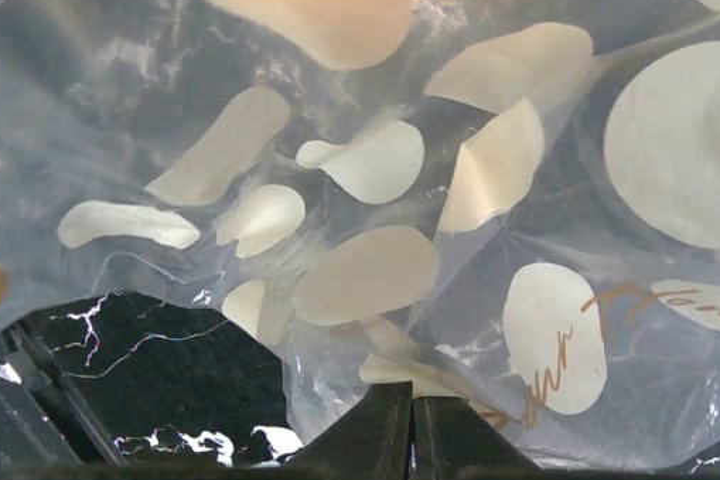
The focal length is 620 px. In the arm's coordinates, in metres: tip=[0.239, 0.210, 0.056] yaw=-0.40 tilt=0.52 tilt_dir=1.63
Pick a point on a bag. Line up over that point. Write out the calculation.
Bag: at (606, 196)
Going straight down, the gripper lands at: (441, 301)
Offset right in the image ≈ 0.042 m
Offset up in the image ≈ 0.033 m
Image right, in the arm's axes = (cos(yaw), sin(yaw)) = (cos(-0.40), sin(-0.40)) = (0.921, -0.389)
Image up, in the arm's axes = (-sin(yaw), cos(yaw)) = (0.389, 0.921)
Move = offset right * image right + offset up * image up = 0.042 * (0.921, -0.389) + 0.033 * (0.389, 0.921) = (0.052, 0.014) m
New position = tip + move = (0.239, 0.210) + (0.052, 0.014) = (0.291, 0.224) m
Length of the move = sqrt(0.052^2 + 0.014^2) = 0.054 m
Lined up already (within 0.02 m)? 0.054 >= 0.02, so no
